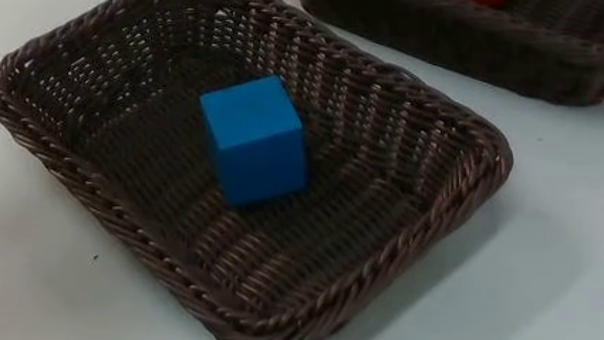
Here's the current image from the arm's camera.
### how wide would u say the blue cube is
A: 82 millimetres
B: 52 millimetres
B

